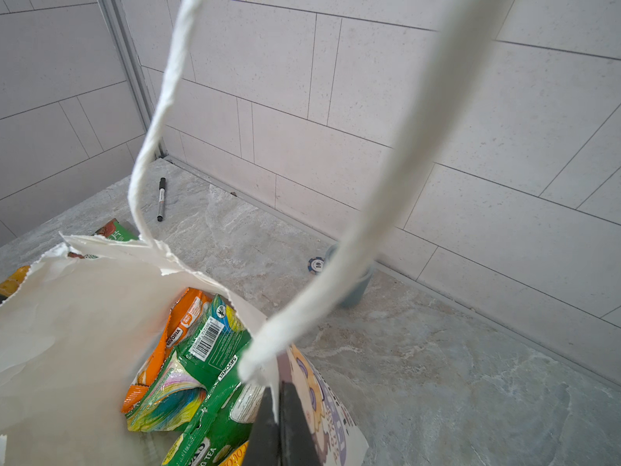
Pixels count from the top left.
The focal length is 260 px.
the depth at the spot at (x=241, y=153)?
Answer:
~58.8 cm.
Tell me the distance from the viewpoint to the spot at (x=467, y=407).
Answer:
~37.0 cm.
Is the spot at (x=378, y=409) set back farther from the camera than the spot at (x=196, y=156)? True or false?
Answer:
False.
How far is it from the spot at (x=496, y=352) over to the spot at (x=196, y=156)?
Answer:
~74.0 cm.
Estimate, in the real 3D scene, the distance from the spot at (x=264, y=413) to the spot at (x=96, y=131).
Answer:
~79.1 cm.
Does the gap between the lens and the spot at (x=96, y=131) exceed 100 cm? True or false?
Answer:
False.
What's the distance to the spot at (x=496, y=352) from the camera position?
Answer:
~43.0 cm.
